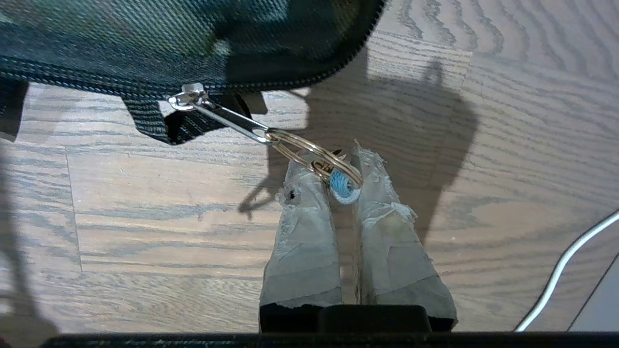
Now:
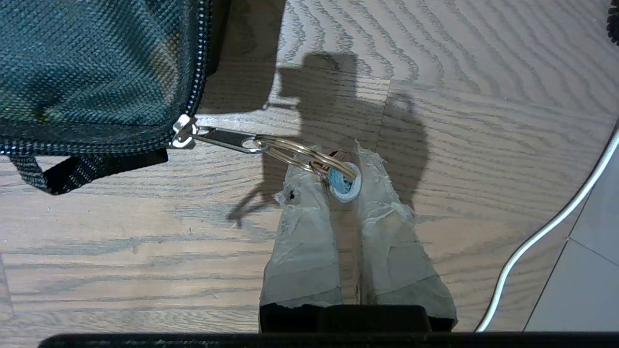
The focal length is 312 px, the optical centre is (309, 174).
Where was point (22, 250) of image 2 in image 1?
[93, 211]
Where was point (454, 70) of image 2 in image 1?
[540, 44]
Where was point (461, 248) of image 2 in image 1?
[521, 232]
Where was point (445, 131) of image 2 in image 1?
[522, 109]
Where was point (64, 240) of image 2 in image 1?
[133, 203]
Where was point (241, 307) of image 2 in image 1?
hidden
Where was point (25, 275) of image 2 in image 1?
[95, 236]
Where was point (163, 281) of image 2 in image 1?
[224, 249]
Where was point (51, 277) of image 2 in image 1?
[118, 239]
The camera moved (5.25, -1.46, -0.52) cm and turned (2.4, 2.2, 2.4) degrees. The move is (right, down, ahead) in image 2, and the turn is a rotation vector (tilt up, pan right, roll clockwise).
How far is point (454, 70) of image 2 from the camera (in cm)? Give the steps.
In image 1: (540, 44)
Lens distortion: too large to triangulate
Estimated depth ≈ 28.0 cm
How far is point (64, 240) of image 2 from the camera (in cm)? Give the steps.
In image 1: (133, 203)
Lens distortion: small
Corrected for the turn = (133, 203) rotated by (-2.4, -2.2, -2.4) degrees = (118, 225)
Parallax in x = 118 - 64 = 54 px
Pixels from centre = 118 - 309 = -191 px
Depth = (focal length · move right - pixels from centre · move ahead) / parallax = (312 · 5.25 - (-191) · (-0.52)) / 54 = (1638 - 99.32) / 54 = 1538.68 / 54 = 28.5 cm
